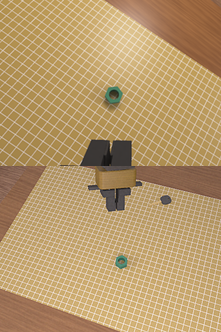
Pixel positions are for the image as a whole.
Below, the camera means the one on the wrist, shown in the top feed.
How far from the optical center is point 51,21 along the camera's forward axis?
293 millimetres

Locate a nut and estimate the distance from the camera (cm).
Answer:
(113, 89), 25.1 cm

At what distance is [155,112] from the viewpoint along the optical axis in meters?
0.25

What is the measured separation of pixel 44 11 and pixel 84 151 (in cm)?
25.4

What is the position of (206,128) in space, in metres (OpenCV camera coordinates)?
(0.170, 0.081, 0.247)

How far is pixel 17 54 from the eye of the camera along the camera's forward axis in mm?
274

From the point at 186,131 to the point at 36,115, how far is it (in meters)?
0.25

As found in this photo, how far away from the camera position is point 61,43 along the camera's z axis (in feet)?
0.93

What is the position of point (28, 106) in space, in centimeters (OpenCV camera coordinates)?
(-12.5, 3.7, 25.1)

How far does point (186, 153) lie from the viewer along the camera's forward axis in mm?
236

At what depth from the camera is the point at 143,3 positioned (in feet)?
1.02

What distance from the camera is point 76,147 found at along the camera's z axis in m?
0.24

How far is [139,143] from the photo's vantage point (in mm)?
239
